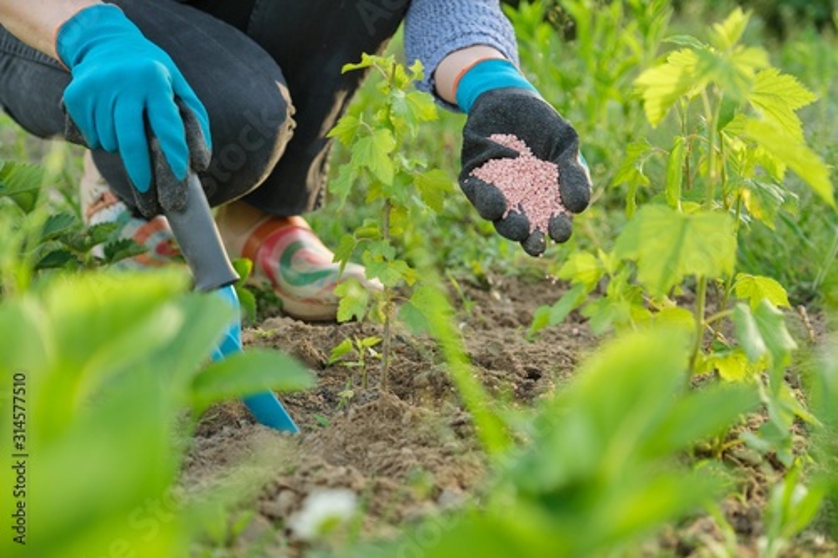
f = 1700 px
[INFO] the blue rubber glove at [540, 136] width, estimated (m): 0.11
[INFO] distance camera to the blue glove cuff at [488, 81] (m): 1.63
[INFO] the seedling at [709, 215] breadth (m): 0.20
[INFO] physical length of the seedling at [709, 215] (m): 0.32
